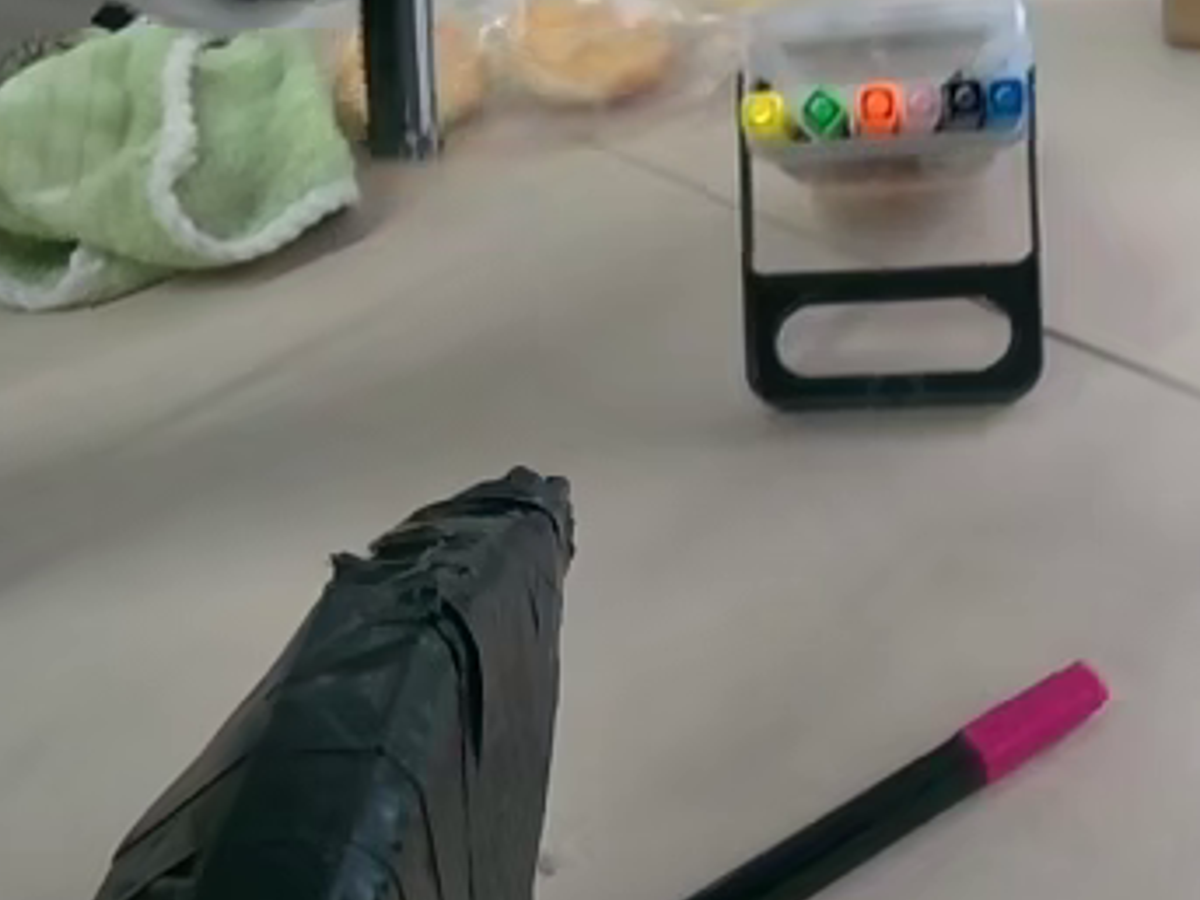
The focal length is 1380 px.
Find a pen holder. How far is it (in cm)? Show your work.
Location: (890, 176)
Edge pixels: (882, 1), (896, 404)
Size in the image = √((896 - 882)² + (404 - 1)²) = 403 px
True size ≈ 10.8 cm
Distance from the camera = focal length · true size / size in the image = 1380 · 10.8 / 403 = 37.0 cm
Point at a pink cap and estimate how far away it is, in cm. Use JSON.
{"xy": [1068, 698], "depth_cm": 25.4}
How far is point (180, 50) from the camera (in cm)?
48.3
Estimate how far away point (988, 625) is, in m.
0.282
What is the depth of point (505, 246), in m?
0.440
